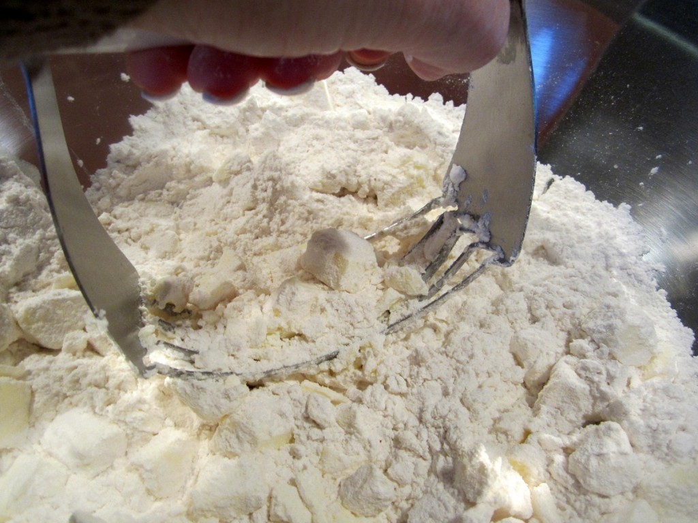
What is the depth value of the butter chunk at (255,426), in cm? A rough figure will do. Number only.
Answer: 17
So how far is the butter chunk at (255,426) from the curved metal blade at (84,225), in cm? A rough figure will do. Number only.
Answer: 6
